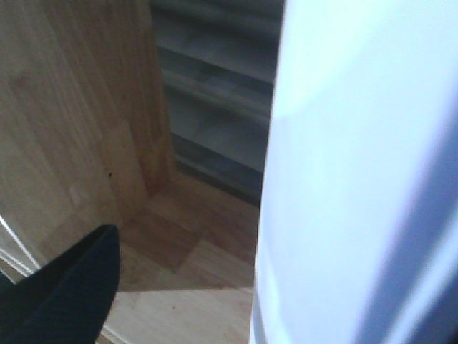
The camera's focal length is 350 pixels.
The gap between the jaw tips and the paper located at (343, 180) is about 59 millimeters.
